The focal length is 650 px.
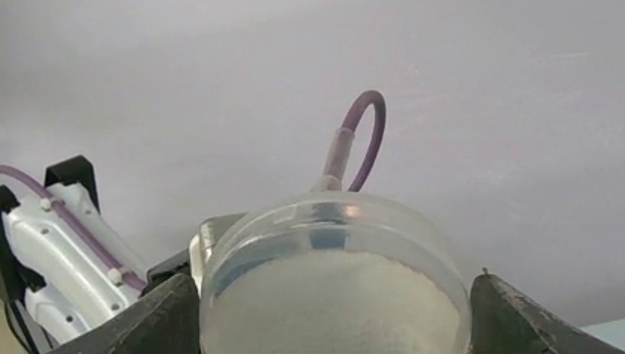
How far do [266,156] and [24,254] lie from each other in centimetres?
32.2

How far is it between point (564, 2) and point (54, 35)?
0.546m

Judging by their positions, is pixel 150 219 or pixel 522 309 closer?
pixel 522 309

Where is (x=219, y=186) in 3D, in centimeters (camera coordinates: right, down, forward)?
(-10.8, 1.2, 76.5)

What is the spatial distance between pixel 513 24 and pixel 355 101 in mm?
190

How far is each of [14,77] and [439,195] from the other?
497mm

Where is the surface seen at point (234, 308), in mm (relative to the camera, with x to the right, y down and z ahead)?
(-19, 32, 156)

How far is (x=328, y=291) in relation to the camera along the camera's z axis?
0.514 feet

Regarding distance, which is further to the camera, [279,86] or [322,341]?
[279,86]

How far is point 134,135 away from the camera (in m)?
0.741

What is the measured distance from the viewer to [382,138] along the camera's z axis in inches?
29.36

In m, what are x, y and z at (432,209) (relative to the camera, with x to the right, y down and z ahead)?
(0.146, 0.040, 0.778)

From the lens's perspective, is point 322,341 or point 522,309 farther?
point 322,341

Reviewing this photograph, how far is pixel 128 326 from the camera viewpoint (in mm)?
110

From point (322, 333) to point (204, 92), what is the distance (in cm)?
60.3

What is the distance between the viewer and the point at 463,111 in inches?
28.99

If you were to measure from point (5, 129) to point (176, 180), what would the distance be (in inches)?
7.71

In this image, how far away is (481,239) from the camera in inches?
31.18

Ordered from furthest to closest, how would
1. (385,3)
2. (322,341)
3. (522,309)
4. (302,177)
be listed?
(302,177) → (385,3) → (322,341) → (522,309)

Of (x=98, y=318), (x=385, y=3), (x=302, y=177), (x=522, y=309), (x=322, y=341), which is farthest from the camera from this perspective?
(x=302, y=177)

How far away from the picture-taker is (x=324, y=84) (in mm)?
724

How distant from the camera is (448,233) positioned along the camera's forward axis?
788mm

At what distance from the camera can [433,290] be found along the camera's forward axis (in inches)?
6.15
